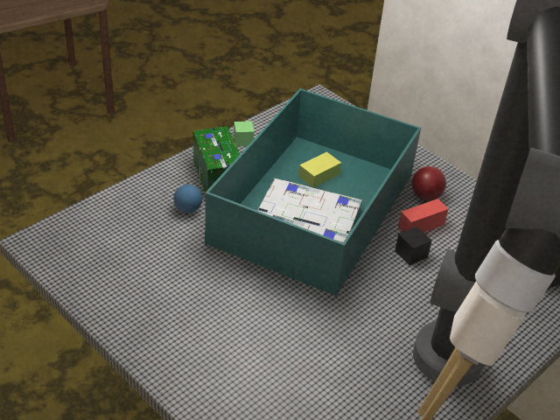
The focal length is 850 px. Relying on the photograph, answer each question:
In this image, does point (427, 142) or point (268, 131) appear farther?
point (427, 142)

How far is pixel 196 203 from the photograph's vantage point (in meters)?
1.562

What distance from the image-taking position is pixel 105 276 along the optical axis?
145.6cm

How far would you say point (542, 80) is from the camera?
0.945 meters

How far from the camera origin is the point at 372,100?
2.159 m

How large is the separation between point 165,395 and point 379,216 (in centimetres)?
52.5

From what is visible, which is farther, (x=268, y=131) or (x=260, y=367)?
(x=268, y=131)

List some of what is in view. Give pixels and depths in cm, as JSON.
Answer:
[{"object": "box", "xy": [311, 208], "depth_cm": 158.4}, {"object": "cube", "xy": [413, 245], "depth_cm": 149.8}, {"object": "ball", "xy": [429, 183], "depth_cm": 161.6}]

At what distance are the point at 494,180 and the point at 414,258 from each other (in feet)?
1.310

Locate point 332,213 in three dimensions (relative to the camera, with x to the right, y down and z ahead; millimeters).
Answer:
(97, 6, 1578)

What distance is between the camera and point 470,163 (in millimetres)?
2006

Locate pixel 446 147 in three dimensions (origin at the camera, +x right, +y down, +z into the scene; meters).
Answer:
(0.402, -0.151, 2.040)

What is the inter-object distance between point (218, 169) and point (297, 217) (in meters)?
0.173

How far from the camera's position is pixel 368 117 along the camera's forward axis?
1674mm

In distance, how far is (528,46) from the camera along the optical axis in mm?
1012

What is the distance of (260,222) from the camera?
4.702 feet

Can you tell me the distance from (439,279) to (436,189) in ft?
1.397

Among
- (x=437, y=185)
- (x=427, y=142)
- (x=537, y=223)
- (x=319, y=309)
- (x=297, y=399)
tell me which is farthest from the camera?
(x=427, y=142)
